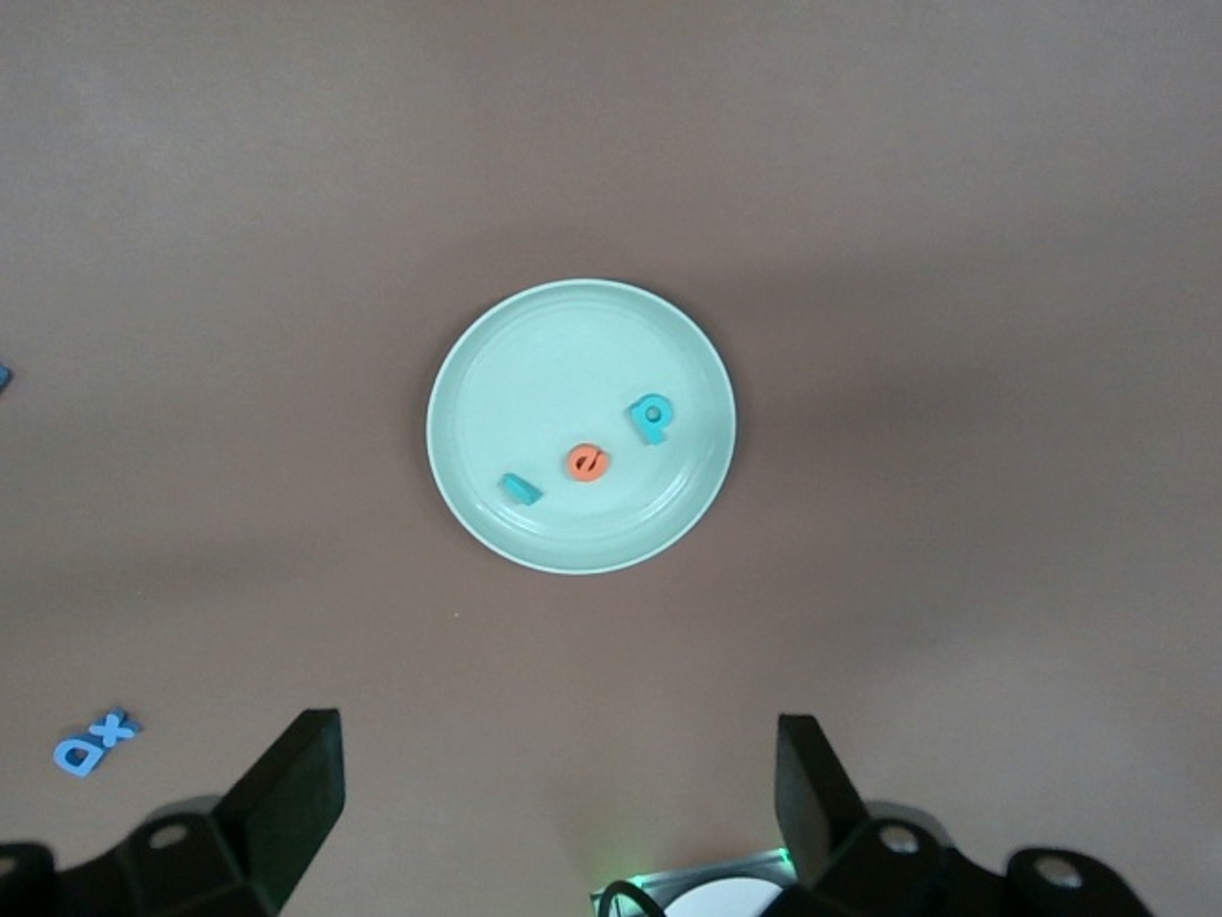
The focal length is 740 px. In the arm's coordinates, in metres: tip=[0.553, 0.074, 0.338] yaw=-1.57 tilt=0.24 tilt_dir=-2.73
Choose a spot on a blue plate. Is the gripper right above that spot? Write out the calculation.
Blue plate: at (583, 402)
Where the gripper would land: (542, 384)
Error right in the picture ≈ 0.026 m
Error up in the picture ≈ -0.013 m
Picture right, in the arm's axes = (cos(yaw), sin(yaw)) = (cos(-1.57), sin(-1.57)) = (0.001, -1.000)
Picture up, in the arm's axes = (-sin(yaw), cos(yaw)) = (1.000, 0.001)
Move = error right × picture right + error up × picture up = 0.026 × (0.001, -1.000) + (-0.013) × (1.000, 0.001) = (-0.013, -0.026) m
Goal = tip + move = (0.553, 0.074) + (-0.013, -0.026) = (0.540, 0.048) m
Distance to move = √((-0.013)² + (-0.026)²) = 0.029 m
Lined up (within 0.02 m)? 0.029 ≥ 0.02, so no
